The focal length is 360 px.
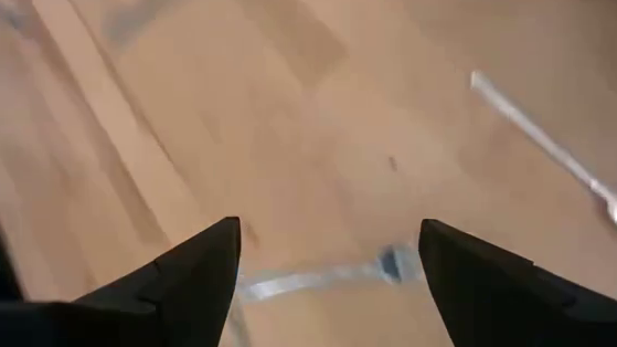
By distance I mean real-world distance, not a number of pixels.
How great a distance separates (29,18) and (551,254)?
1.960 ft

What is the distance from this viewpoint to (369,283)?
26.7 cm

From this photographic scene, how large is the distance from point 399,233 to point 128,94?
0.301 m

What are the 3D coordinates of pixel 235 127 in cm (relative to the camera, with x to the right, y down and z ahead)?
(-6.6, -4.1, 32.0)

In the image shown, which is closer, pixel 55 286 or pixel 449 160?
pixel 449 160

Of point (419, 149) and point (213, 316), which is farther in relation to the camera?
point (419, 149)

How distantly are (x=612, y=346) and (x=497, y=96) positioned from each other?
9.41 inches

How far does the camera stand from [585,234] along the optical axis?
0.230 meters

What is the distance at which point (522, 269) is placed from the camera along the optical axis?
0.074m

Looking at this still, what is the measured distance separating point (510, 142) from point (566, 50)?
7.3 centimetres

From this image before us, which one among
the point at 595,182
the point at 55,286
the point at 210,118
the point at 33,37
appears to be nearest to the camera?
the point at 595,182

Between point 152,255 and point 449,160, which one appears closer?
point 449,160

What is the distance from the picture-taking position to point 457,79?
266 mm

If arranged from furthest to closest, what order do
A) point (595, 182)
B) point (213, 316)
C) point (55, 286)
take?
point (55, 286) → point (595, 182) → point (213, 316)

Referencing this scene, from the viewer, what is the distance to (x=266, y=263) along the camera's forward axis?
29.5 cm

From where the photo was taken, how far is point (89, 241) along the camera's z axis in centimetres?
35.6

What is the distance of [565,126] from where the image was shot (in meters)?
0.241

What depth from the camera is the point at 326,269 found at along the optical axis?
27.9 centimetres

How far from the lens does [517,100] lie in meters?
0.252

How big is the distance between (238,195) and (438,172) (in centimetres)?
16.4

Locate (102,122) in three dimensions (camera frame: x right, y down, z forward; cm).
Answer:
(-22.0, -5.5, 37.1)

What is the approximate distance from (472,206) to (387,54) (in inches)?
5.21

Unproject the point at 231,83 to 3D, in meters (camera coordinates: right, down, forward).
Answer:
(-0.072, -0.083, 0.327)
